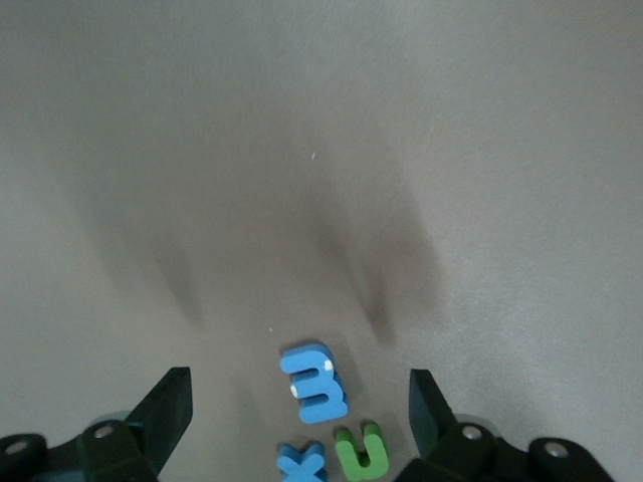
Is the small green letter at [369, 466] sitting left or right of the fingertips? right
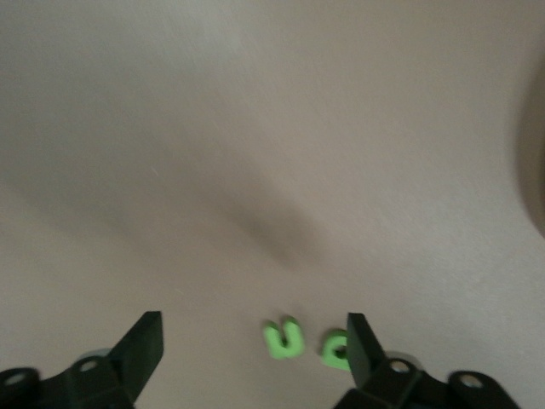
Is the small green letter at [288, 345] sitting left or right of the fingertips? right
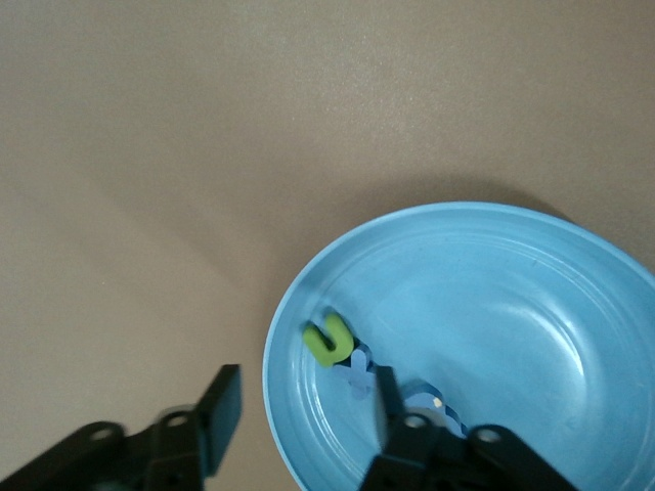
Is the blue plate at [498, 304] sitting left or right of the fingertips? right
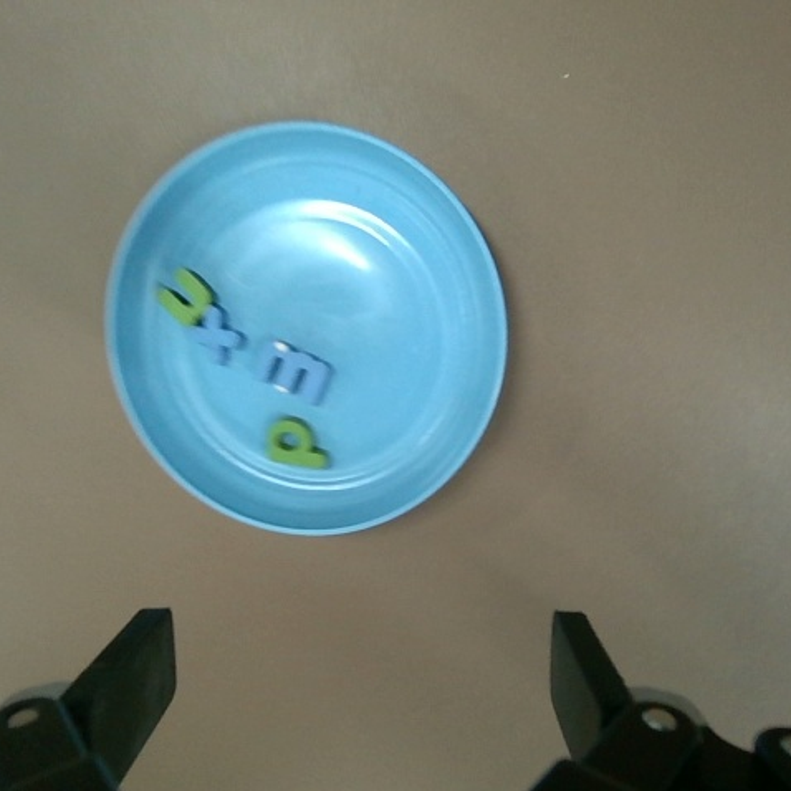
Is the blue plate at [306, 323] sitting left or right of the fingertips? left
